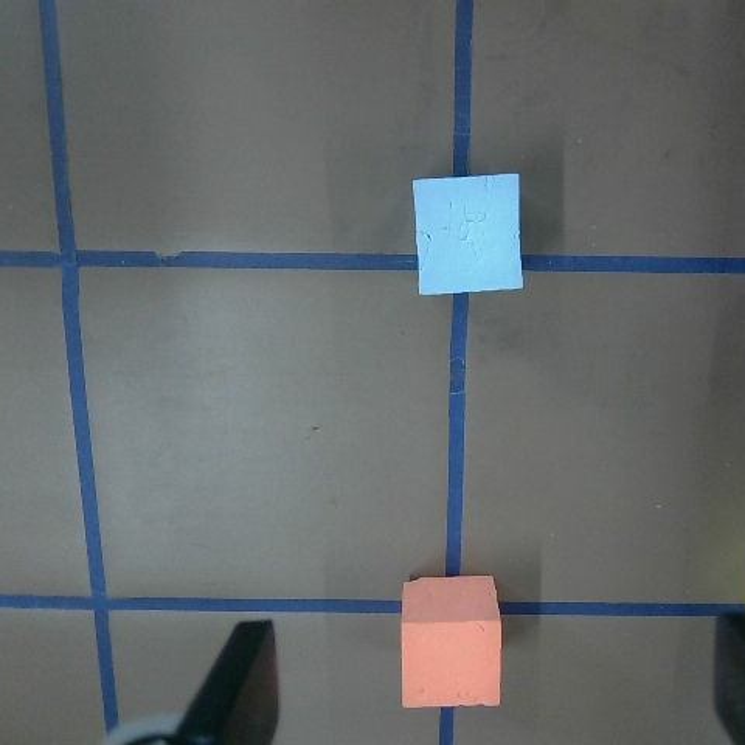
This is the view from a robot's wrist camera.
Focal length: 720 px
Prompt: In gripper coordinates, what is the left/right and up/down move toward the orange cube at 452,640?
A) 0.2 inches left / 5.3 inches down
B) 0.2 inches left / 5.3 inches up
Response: A

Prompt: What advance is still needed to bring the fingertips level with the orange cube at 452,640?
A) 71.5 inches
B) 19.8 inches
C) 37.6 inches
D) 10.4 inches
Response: D

